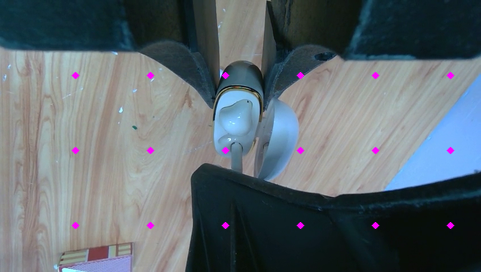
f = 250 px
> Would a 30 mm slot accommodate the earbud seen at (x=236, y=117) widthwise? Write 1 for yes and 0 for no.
1
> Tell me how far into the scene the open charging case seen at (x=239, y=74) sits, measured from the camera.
110 mm
